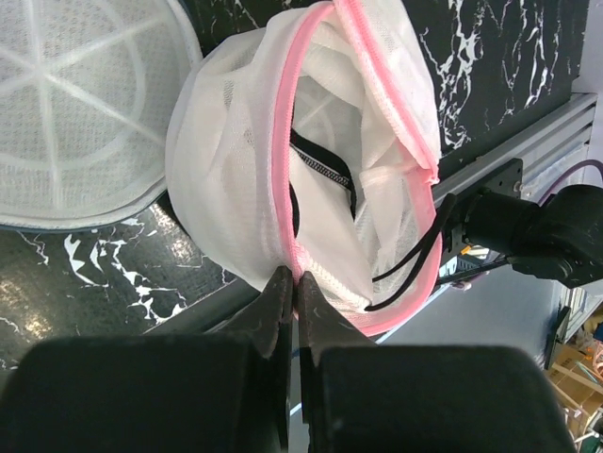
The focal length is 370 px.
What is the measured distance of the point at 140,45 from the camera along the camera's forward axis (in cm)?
18.9

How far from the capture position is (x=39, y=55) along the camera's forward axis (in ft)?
0.538

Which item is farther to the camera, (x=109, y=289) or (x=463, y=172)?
(x=463, y=172)

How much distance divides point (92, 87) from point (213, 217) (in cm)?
9.8

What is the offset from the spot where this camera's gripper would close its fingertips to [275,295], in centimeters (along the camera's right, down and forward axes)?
(-0.6, 0.0, -4.2)

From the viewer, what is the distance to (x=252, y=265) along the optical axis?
14.5 cm

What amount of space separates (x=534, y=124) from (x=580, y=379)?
298.8 centimetres

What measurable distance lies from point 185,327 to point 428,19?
0.319m

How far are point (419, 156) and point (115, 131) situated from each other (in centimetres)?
16.4

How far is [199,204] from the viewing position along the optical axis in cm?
15.6

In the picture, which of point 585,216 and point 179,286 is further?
point 585,216

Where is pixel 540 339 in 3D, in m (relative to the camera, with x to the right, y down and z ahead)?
(0.473, 0.217, 0.724)

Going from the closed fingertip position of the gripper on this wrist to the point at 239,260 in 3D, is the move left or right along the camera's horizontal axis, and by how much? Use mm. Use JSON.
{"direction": "left", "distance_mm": 24}

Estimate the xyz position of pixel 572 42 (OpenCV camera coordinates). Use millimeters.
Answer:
(337, -234, 455)

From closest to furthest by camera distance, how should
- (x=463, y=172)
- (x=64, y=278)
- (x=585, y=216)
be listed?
(x=64, y=278), (x=585, y=216), (x=463, y=172)

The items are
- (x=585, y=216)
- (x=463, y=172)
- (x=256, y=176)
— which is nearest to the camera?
(x=256, y=176)

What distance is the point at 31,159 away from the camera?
176 millimetres

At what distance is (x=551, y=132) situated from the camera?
1.626 feet

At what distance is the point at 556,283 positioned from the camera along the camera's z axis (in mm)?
683

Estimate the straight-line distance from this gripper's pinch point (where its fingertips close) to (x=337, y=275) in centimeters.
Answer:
2.7

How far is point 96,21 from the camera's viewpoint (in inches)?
6.83

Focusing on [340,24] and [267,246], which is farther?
[340,24]

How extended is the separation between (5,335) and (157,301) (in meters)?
0.082

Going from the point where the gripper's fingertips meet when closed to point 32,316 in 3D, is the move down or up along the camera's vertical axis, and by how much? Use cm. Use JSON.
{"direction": "down", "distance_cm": 3.0}

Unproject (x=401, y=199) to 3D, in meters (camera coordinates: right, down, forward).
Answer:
(0.060, -0.018, 0.224)

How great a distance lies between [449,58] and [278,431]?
0.363 m

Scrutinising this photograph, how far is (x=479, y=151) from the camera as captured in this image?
42.0 cm
